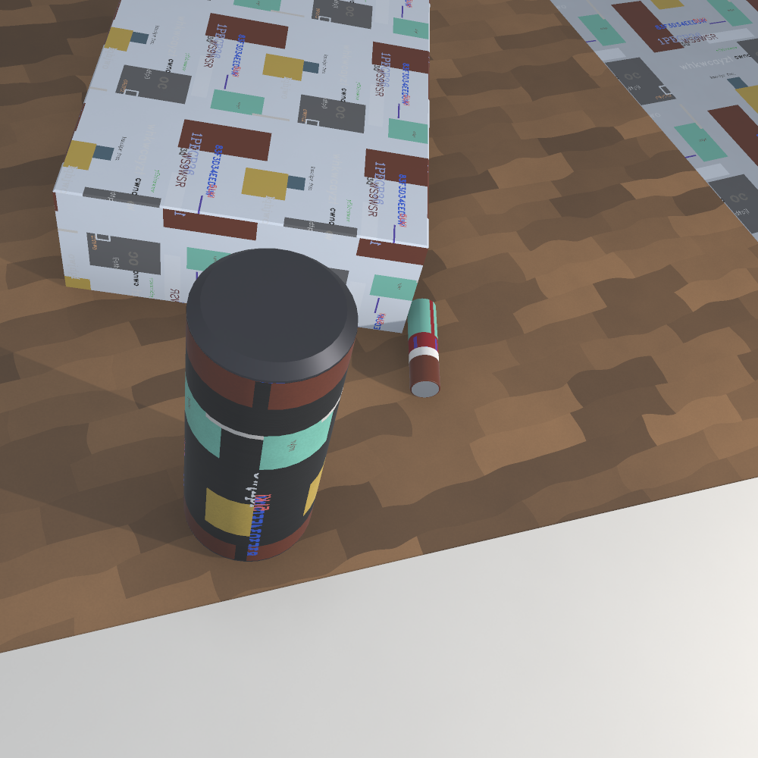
**depth check: the box seen at x=253, y=147 vs the can seen at x=261, y=396, which is farther**
the box

**Is point x=265, y=490 nearer the camera than the battery seen at x=423, y=349, or is it the reverse?**
point x=265, y=490

**Estimate, in the real 3D scene, the distance from the can seen at x=261, y=396 to the box seen at x=253, y=147.**
7.4 in

**Estimate how far from the lens point x=581, y=166 is.**
22.2 in

